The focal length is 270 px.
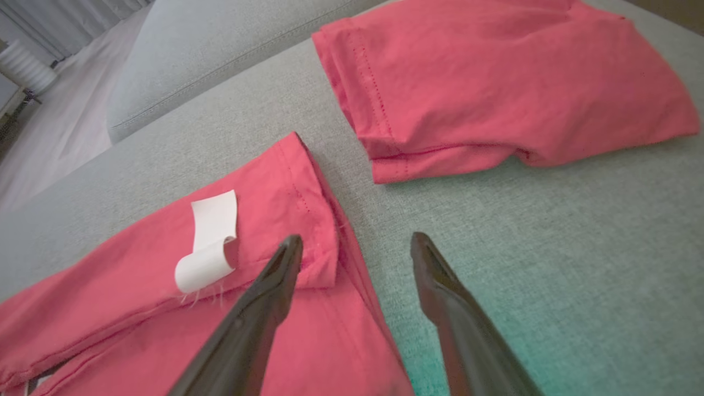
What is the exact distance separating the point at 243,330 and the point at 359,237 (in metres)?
0.080

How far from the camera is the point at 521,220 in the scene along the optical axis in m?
0.123

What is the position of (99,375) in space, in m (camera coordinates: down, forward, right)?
(0.082, 0.136, -0.134)

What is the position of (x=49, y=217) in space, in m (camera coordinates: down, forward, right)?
(-0.002, 0.251, -0.296)

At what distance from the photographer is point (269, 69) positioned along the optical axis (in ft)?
0.893

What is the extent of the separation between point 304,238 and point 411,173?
2.43 inches

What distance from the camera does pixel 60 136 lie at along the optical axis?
1489 mm

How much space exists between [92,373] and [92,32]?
4036 mm

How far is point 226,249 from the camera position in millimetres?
129

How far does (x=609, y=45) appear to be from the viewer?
0.116 meters

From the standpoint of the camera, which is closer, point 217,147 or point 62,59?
point 217,147

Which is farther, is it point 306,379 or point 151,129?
point 151,129

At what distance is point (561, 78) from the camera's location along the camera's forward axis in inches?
4.45

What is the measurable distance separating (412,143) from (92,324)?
0.192m

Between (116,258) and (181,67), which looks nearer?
(116,258)

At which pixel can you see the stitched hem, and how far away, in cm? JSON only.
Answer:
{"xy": [314, 231], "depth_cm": 12.9}

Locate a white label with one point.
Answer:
(209,242)

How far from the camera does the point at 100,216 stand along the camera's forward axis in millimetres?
214

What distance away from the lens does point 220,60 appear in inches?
16.11
